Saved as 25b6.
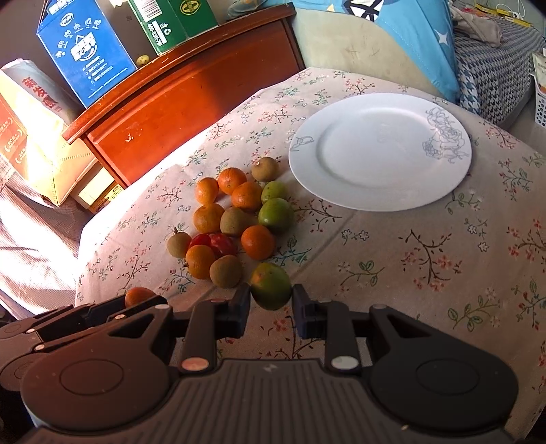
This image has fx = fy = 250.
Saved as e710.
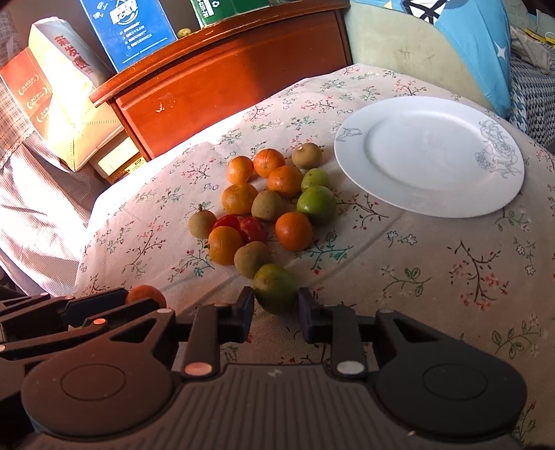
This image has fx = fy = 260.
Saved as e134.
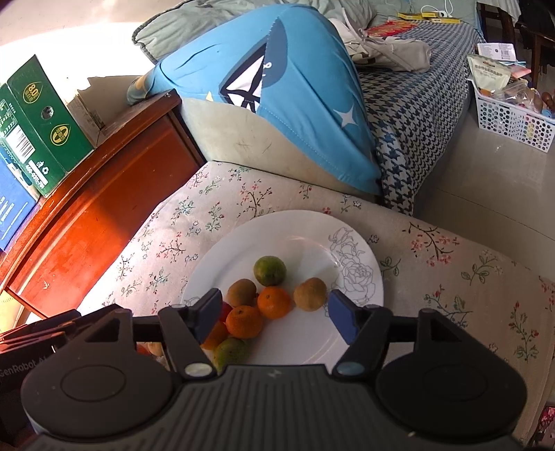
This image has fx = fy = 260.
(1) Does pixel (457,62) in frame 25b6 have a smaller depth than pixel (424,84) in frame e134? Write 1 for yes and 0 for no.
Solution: 1
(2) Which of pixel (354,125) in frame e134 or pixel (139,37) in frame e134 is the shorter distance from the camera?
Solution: Pixel (354,125) in frame e134
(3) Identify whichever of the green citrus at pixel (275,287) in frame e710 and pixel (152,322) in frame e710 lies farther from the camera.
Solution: The green citrus at pixel (275,287) in frame e710
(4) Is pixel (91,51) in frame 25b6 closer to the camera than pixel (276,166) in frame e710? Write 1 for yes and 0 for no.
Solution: 0
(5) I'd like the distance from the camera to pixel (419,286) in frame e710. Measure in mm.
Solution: 149 mm
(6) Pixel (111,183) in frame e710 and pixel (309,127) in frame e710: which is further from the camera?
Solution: Pixel (111,183) in frame e710
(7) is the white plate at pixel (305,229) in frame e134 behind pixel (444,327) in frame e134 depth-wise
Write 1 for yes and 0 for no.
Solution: 1
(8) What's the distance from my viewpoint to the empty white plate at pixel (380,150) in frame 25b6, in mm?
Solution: 243 mm
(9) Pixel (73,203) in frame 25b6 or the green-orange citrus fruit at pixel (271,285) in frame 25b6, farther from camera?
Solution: Pixel (73,203) in frame 25b6
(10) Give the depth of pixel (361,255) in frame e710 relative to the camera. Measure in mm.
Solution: 178 mm
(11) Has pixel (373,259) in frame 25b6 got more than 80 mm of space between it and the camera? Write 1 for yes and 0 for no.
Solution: 1
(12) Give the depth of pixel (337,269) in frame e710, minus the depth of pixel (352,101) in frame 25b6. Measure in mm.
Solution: -121 mm
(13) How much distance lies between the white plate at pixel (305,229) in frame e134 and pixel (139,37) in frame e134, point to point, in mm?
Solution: 629 mm
